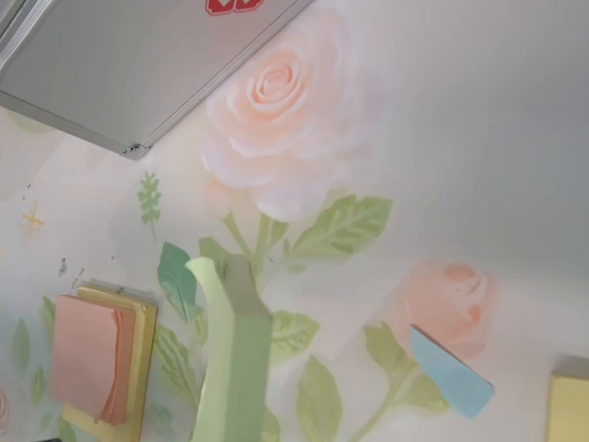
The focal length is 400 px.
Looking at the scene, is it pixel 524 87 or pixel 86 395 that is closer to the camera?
pixel 524 87

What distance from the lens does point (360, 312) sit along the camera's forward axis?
22.4 centimetres

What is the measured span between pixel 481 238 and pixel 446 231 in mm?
15

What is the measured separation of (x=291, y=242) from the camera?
24.5 centimetres

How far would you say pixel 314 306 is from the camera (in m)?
0.234

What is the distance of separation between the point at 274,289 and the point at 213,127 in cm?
11.1

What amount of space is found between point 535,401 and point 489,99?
0.430 ft

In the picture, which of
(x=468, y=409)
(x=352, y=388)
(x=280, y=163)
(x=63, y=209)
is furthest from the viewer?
(x=63, y=209)

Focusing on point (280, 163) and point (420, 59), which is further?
point (280, 163)

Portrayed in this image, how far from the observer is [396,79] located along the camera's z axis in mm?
237

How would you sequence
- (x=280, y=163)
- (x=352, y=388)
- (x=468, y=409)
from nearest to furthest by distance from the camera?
(x=468, y=409), (x=352, y=388), (x=280, y=163)

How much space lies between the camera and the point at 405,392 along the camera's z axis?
210mm

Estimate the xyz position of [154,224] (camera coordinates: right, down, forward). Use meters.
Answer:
(-0.103, 0.003, 0.287)

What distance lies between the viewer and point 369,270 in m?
0.226

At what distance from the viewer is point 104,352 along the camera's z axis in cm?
25.9

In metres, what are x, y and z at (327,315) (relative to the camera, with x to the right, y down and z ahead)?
(0.017, 0.051, 0.230)

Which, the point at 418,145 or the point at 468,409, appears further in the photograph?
the point at 418,145

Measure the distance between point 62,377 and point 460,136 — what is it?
0.990 ft

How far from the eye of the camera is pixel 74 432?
11.48 inches

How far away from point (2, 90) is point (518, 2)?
252 mm

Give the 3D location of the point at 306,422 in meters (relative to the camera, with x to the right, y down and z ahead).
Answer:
(0.007, 0.109, 0.224)

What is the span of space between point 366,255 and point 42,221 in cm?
28.8

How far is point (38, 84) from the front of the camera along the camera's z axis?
0.206 meters
